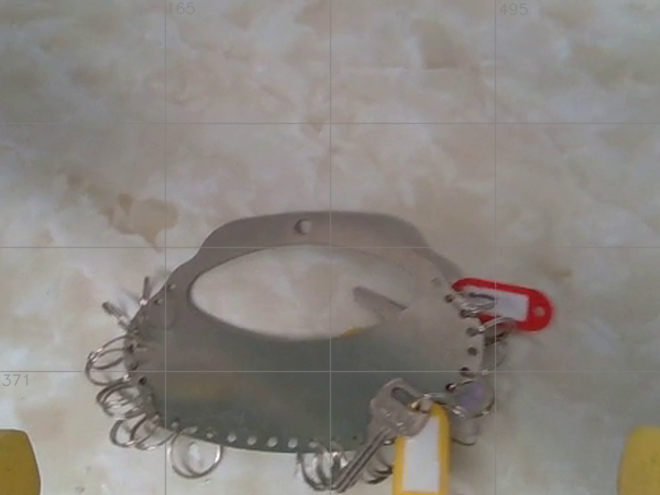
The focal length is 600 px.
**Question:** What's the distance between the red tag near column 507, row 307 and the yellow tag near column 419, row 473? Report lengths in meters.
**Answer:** 0.093

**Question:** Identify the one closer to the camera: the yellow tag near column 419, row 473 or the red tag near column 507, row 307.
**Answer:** yellow tag

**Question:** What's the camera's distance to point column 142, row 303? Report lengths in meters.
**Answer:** 0.306

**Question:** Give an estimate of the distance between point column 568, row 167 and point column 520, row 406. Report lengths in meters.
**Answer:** 0.128

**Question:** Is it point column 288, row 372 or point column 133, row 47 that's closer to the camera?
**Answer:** point column 288, row 372

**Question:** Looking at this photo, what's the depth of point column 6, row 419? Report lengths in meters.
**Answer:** 0.290

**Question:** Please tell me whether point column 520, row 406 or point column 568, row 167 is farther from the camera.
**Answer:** point column 568, row 167

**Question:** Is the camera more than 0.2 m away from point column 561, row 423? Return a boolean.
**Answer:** True

